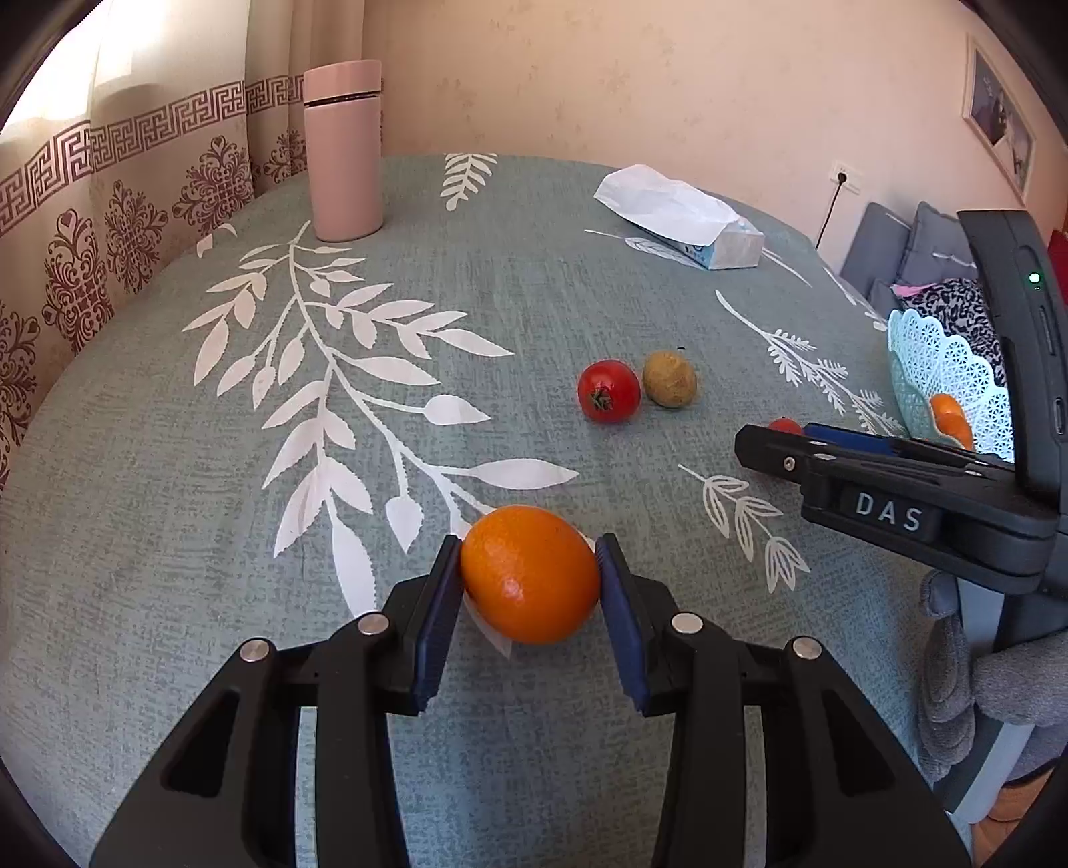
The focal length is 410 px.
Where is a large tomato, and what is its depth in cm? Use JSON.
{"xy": [609, 390], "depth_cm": 17.3}
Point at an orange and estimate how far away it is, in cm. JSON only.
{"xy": [528, 571], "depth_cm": 9.9}
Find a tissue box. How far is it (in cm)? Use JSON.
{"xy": [739, 245], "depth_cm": 31.9}
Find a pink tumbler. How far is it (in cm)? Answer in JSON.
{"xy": [350, 167], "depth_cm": 25.4}
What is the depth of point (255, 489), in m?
0.140
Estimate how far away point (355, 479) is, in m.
0.151
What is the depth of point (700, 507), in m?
0.162
